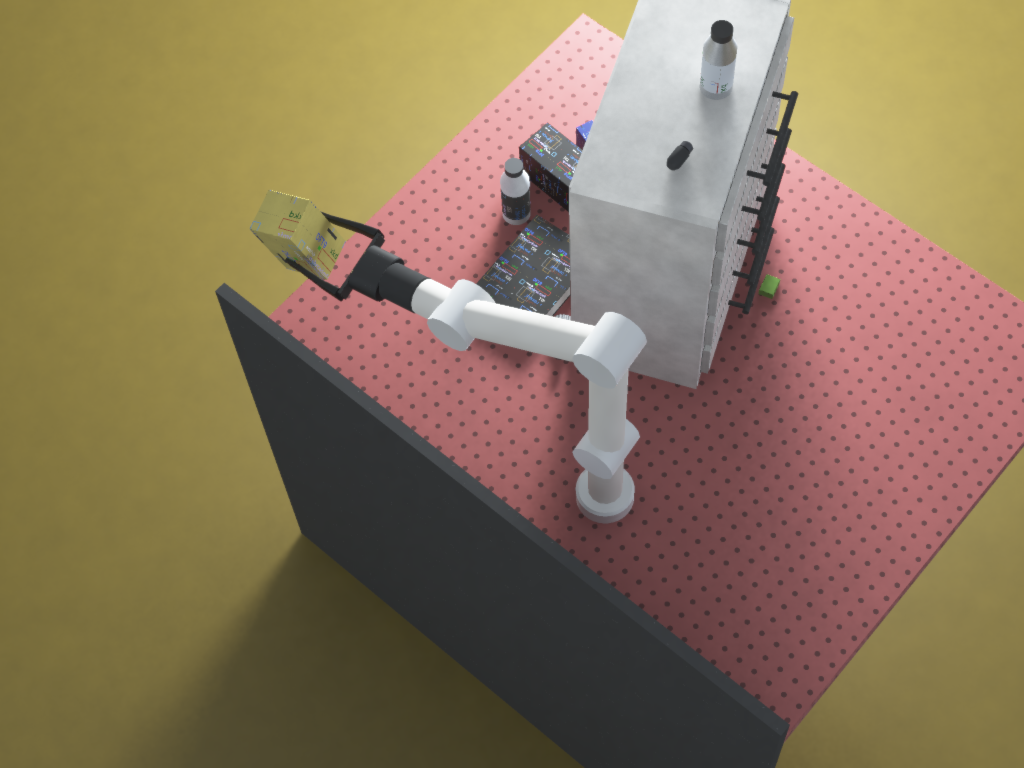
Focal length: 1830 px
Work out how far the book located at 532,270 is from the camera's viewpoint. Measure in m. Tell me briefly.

I'd say 2.93 m.

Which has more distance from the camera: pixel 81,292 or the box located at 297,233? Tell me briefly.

Pixel 81,292 is deeper.

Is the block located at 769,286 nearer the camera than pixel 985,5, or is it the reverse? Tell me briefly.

The block located at 769,286.

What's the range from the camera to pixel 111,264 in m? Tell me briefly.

The camera is 3.93 m from pixel 111,264.

